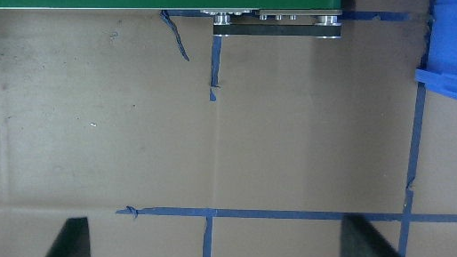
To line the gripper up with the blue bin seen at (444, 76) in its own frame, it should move 25.0 cm right and 3.0 cm up.
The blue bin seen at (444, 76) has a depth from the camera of 41.4 cm.
